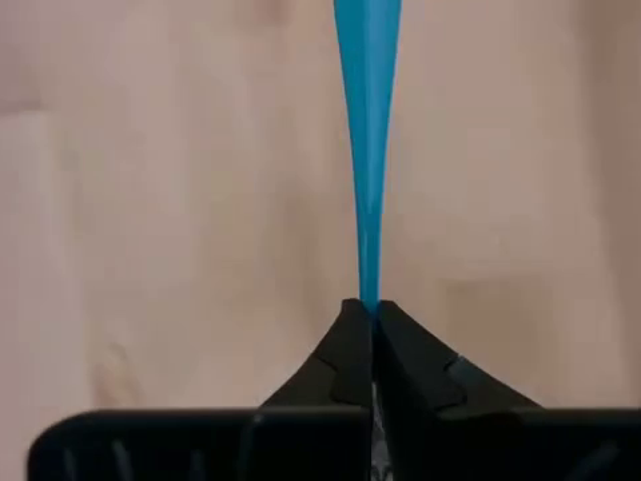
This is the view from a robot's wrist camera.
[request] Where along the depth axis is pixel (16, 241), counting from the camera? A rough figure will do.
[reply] Depth: 6 inches.
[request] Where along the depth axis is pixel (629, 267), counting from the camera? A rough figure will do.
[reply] Depth: 6 inches.
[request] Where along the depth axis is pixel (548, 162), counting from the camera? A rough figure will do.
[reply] Depth: 6 inches.
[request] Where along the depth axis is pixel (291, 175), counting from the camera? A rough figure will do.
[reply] Depth: 6 inches.
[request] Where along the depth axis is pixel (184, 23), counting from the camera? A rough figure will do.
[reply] Depth: 6 inches.
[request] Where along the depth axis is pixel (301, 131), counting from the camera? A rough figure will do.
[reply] Depth: 6 inches.
